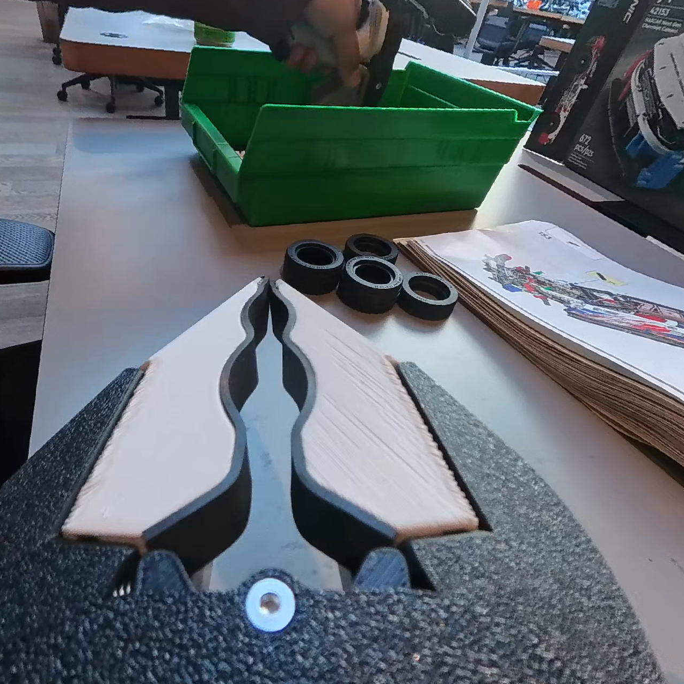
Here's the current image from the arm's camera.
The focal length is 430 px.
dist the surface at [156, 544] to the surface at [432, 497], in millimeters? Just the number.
43
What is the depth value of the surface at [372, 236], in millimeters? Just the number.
371
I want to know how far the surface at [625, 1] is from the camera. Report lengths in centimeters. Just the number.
57.5
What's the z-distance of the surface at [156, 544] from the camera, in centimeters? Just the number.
6.0
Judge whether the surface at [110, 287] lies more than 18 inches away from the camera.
nope
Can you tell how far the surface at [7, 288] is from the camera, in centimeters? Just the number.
117.6
